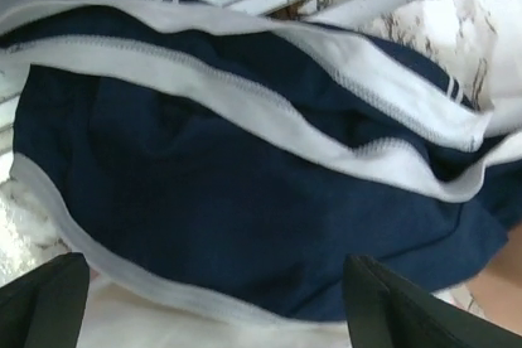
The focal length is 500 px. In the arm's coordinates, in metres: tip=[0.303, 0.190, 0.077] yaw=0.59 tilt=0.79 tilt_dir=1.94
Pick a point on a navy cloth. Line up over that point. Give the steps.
Navy cloth: pixel (185, 194)
Spot straight below the gripper: (202, 251)
Offset right in the image ≈ -0.004 m
Offset up in the image ≈ 0.019 m
Image right, in the arm's axes = (cos(yaw), sin(yaw)) = (cos(0.59), sin(0.59)) = (0.831, 0.556)
Image up, in the arm's axes = (-sin(yaw), cos(yaw)) = (-0.556, 0.831)
Move = offset right × image right + offset up × image up = -0.004 × (0.831, 0.556) + 0.019 × (-0.556, 0.831) = (-0.014, 0.014) m
Goal = tip + move = (0.303, 0.190) + (-0.014, 0.014) = (0.289, 0.204) m
Length of the move = √((-0.014)² + 0.014²) = 0.01980 m
Lined up before moving (within 0.02 m)? 0.01980 < 0.02, so yes
